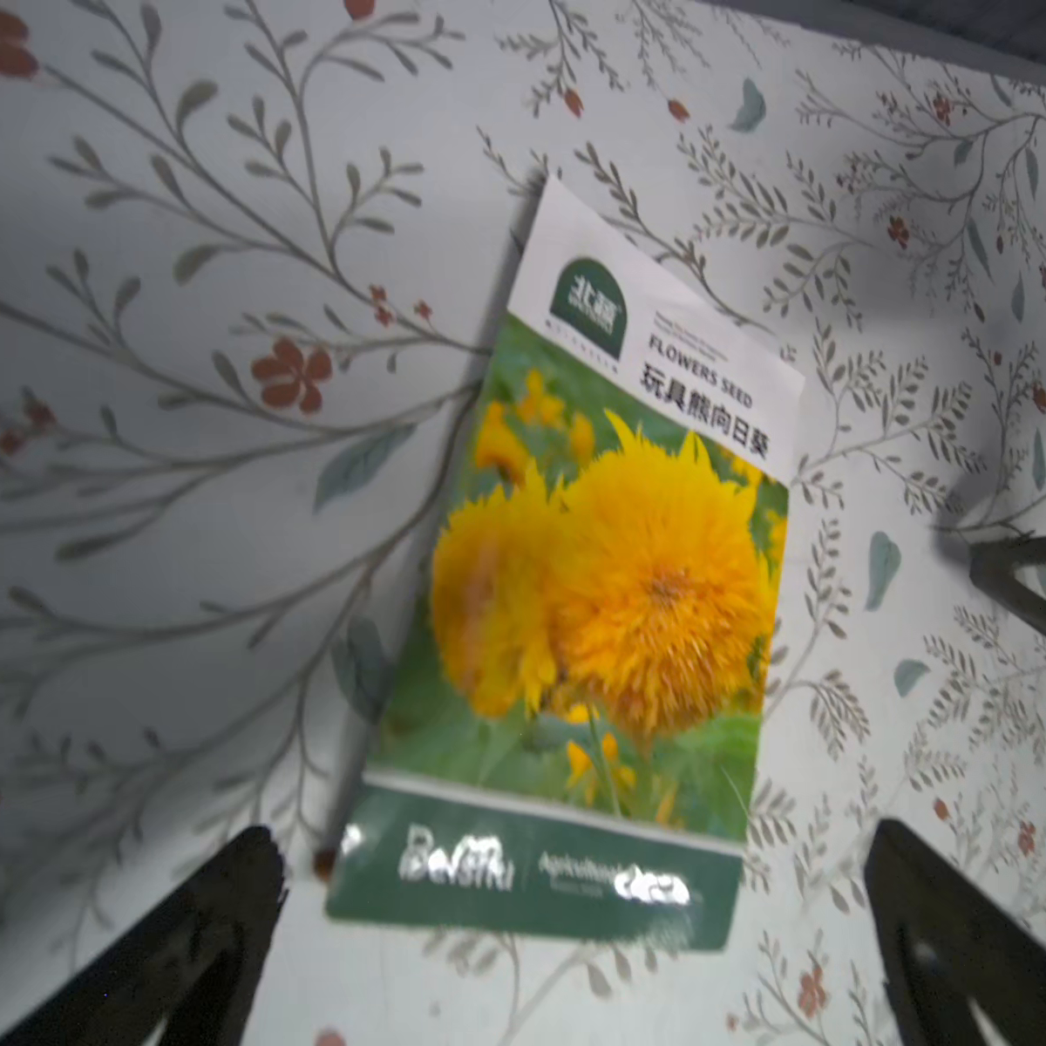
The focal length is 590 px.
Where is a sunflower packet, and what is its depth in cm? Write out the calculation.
Location: (559, 775)
Opposite edges: (521, 931), (709, 304)
Span in the image = √((709 - 521)² + (931 - 304)²) = 655 px
Actual span ≈ 17.5 cm
Depth = focal length × actual span / span in the image = 590 × 17.5 / 655 = 15.8 cm
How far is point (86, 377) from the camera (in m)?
0.109
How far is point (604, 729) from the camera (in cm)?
15.4
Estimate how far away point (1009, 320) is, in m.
0.302
